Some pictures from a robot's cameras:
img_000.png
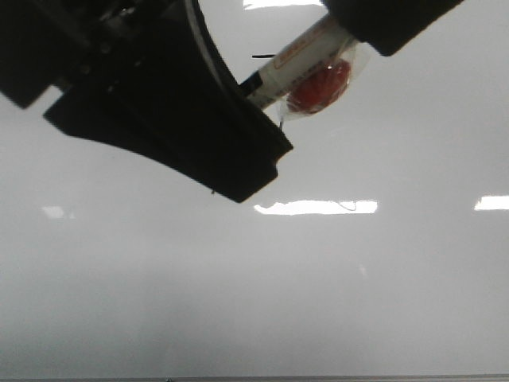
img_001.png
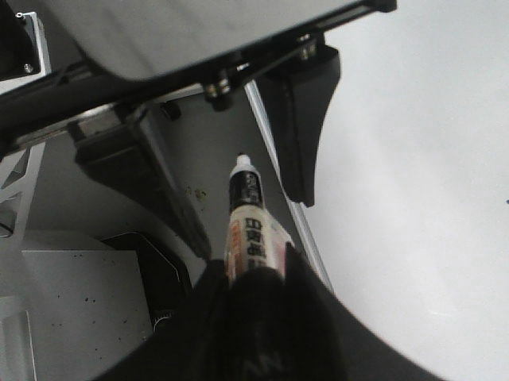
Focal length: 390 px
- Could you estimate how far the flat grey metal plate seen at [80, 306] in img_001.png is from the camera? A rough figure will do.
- 65 cm.
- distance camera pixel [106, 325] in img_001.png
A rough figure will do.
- 70 cm.
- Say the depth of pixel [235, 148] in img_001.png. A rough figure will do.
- 130 cm.
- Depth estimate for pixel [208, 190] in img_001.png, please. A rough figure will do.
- 125 cm.
